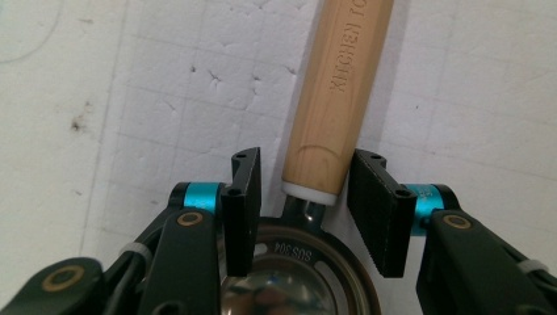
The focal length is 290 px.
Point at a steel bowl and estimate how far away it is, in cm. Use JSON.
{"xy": [298, 281], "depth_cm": 8.7}
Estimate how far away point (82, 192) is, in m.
0.12
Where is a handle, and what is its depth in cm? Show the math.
Position in the image: (335, 92)
Edges: (302, 88), (366, 104)
Size in pixels = √((366 - 302)² + (104 - 88)²) = 66 px
Physical size ≈ 2.2 cm
Distance = focal length · physical size / size in pixels = 290 · 2.2 / 66 = 9.7 cm
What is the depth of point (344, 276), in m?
0.09
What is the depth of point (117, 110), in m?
0.11
